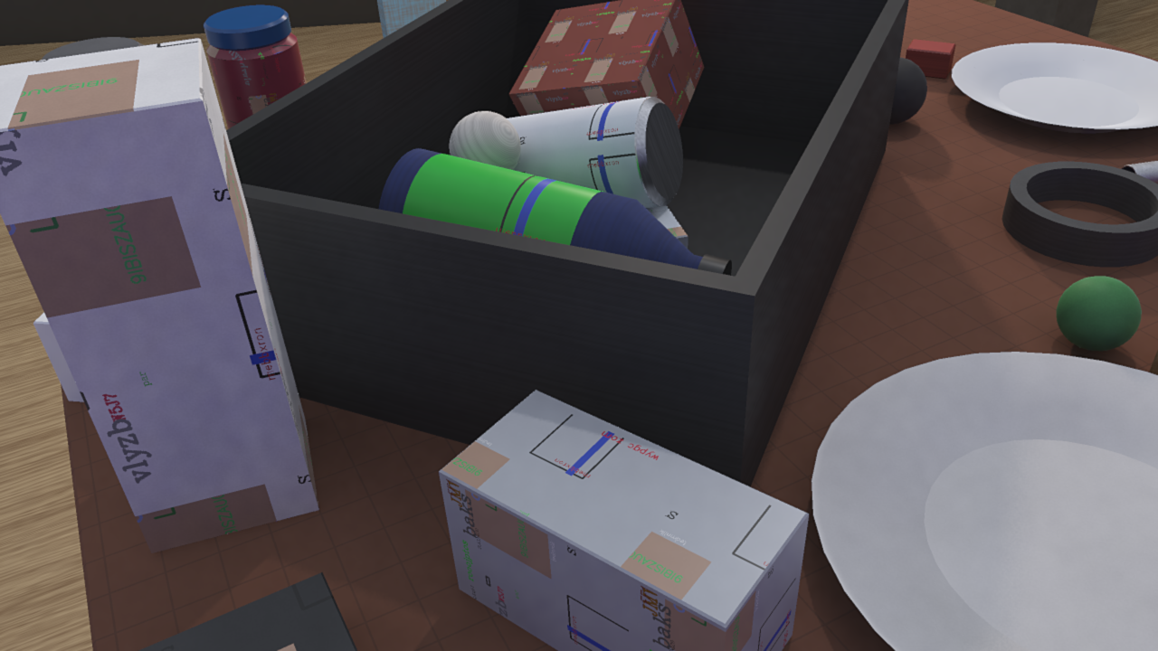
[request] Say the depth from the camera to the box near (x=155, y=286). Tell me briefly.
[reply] 14.0 inches, roughly.
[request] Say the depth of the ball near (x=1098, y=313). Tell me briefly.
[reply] 19.3 inches, roughly.
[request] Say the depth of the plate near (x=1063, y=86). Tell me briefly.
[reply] 31.4 inches, roughly.
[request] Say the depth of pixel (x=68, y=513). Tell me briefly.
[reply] 65.5 inches, roughly.
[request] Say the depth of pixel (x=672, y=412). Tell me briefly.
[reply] 16.0 inches, roughly.
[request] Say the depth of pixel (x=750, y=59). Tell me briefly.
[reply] 28.1 inches, roughly.
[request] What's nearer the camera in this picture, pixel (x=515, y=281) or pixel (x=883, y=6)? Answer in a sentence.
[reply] Pixel (x=515, y=281) is closer.
